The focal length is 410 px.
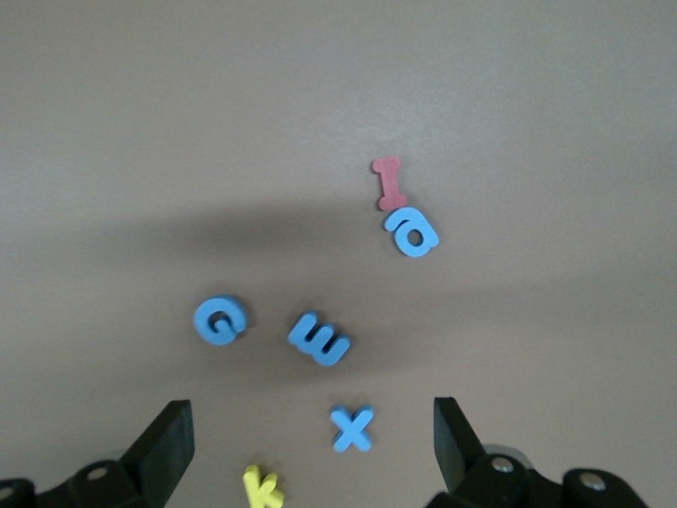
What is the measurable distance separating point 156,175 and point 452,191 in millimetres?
186

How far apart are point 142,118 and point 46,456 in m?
0.248

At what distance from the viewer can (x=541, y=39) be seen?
9.55 inches

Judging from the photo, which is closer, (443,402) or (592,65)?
(443,402)

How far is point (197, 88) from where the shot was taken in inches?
9.66

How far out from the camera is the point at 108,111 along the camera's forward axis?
24.7 centimetres

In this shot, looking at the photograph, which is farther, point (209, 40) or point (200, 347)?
point (200, 347)

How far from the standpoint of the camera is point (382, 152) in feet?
0.832

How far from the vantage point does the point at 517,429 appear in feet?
0.953

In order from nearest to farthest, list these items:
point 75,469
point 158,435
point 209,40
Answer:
point 158,435
point 209,40
point 75,469

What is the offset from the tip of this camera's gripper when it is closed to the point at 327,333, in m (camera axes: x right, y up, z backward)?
(0.002, 0.009, -0.104)

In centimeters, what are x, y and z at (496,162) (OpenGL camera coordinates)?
(9.8, 5.8, -25.6)

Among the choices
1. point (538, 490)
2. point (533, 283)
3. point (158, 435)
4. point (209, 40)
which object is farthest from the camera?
point (533, 283)

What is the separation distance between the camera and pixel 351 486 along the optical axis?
0.297m

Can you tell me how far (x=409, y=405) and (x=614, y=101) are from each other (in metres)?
0.236

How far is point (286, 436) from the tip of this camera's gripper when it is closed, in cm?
14.5

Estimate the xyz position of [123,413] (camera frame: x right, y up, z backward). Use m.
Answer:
(-0.152, -0.111, -0.284)

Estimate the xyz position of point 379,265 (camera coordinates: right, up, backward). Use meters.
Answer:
(0.025, -0.006, -0.267)

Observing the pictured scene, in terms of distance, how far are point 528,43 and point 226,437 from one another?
324 millimetres

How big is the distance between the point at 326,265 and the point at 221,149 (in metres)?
0.097

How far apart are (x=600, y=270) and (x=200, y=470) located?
311 mm

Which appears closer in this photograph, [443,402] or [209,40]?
[443,402]

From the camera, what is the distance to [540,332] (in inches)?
10.91

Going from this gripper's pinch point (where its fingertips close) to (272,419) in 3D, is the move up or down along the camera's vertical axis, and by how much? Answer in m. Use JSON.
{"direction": "down", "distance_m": 0.055}

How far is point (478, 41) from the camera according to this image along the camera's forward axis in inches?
9.55

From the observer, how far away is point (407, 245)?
0.256 m

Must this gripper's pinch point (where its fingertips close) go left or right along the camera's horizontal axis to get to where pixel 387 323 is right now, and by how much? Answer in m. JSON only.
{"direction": "right", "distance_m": 0.042}
